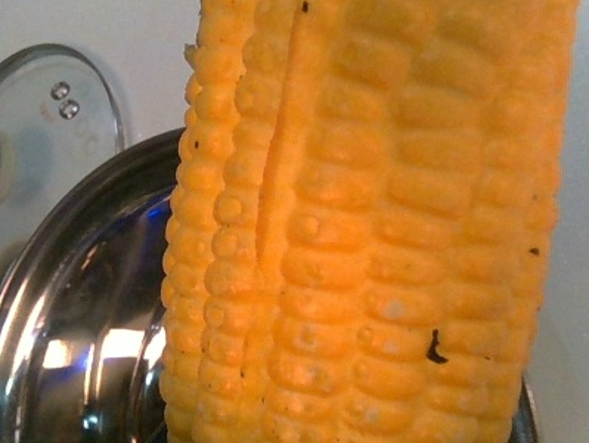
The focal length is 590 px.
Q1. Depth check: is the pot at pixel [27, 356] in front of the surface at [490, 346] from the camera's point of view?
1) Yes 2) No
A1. 2

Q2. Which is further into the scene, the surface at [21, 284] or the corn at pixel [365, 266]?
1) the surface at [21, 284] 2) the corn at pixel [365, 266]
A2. 1

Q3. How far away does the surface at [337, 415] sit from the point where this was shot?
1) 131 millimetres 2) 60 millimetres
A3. 2

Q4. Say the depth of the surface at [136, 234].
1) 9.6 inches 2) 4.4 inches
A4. 1

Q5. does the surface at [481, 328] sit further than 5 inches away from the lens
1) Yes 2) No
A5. 2

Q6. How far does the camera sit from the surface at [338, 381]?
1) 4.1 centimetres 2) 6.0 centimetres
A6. 2

